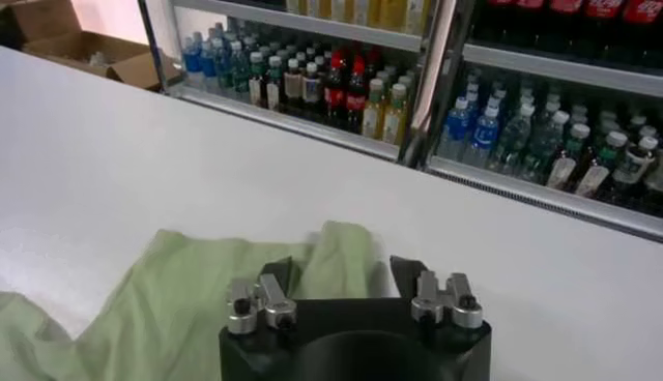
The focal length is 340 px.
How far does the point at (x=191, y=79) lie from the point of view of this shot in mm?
1289

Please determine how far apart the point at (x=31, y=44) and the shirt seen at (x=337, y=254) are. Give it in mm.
2717

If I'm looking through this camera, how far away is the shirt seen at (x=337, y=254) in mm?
231

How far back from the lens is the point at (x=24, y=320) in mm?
189

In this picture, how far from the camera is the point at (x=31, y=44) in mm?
2031

